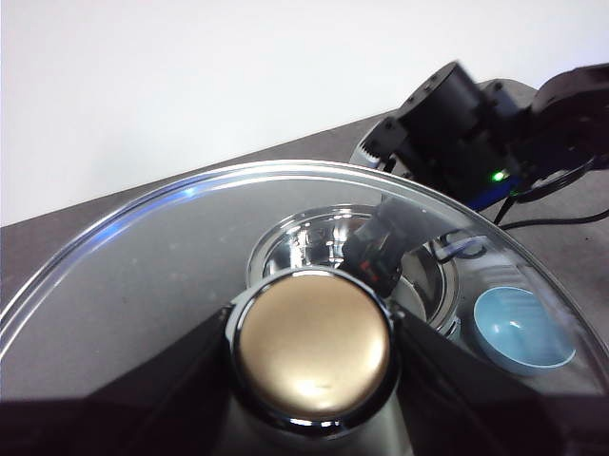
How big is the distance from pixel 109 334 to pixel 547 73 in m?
1.408

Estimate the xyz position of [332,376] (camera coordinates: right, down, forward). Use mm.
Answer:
(5, 33, 97)

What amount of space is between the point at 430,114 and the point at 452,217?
138mm

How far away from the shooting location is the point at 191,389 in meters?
0.090

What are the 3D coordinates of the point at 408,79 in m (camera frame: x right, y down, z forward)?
(0.229, -0.353, 1.021)

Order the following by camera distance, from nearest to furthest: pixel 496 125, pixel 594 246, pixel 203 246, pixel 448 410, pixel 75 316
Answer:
1. pixel 448 410
2. pixel 75 316
3. pixel 203 246
4. pixel 496 125
5. pixel 594 246

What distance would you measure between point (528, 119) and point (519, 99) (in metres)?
0.874

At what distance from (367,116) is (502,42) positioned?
40.3 cm

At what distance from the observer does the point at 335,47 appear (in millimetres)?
877

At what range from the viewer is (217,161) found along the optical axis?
0.913m

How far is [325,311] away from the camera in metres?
0.106

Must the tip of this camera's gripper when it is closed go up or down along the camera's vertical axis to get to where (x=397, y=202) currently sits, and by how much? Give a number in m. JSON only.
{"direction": "up", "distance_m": 0.039}

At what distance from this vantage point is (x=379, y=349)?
0.334ft

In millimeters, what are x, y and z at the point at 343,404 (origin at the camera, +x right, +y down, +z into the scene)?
(7, 38, 94)

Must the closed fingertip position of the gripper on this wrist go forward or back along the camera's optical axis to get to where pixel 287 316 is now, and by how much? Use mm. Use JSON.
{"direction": "back", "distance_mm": 28}

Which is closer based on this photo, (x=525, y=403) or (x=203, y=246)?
(x=525, y=403)

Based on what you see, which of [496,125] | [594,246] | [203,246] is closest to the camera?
[203,246]

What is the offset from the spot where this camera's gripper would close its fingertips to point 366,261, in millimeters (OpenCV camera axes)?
(28, -10, 84)

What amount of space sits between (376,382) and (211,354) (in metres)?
0.038

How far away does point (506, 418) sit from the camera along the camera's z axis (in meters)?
0.064

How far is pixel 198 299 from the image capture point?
0.612 ft

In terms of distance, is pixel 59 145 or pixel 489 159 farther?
pixel 59 145

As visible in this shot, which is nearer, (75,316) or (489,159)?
(75,316)

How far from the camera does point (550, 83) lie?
30.0cm

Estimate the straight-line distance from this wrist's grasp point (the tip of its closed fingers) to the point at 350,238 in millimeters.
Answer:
82

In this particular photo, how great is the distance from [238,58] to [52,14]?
0.969 ft

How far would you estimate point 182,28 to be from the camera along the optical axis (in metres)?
0.722
